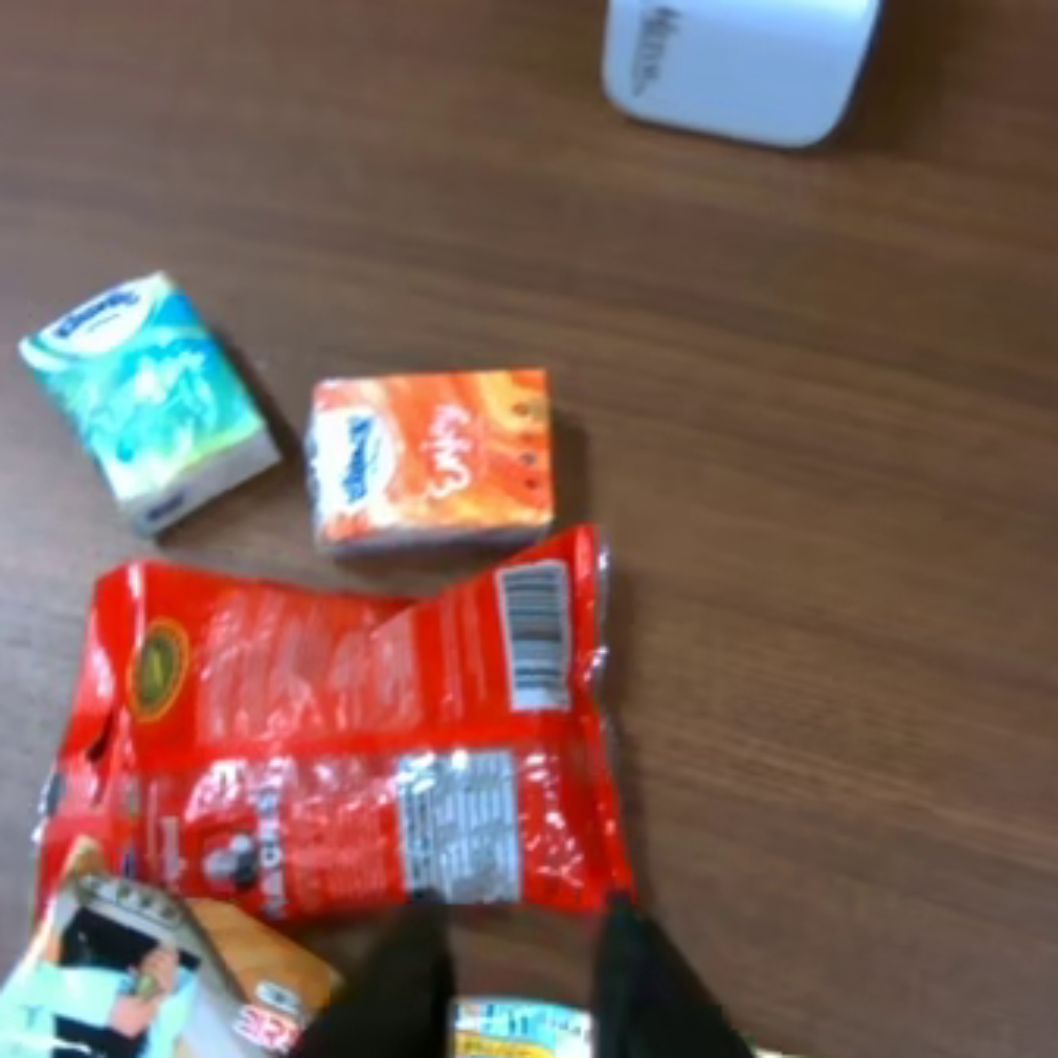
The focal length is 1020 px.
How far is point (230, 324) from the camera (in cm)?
36.2
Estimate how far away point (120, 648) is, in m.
0.294
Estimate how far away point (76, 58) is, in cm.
40.9
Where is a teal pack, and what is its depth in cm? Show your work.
Pixel: (149, 397)
Edges: (91, 303), (215, 495)
Apparent size = √((215 − 91)² + (495 − 303)²) = 229 px
True size ≈ 7.5 cm
Depth = focal length × true size ÷ apparent size = 1020 × 7.5 ÷ 229 = 33.4 cm
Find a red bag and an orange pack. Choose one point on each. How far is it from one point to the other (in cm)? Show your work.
Red bag: pixel (346, 739), depth ≈ 27.7 cm
Orange pack: pixel (431, 456), depth ≈ 30.8 cm
Gap in the image plane ≈ 8.2 cm
Depth gap = 30.8 − 27.7 = 3.1 cm
Total distance = √(gap in the image plane² + depth gap²) = √(8.2² + 3.1²) = 8.8 cm
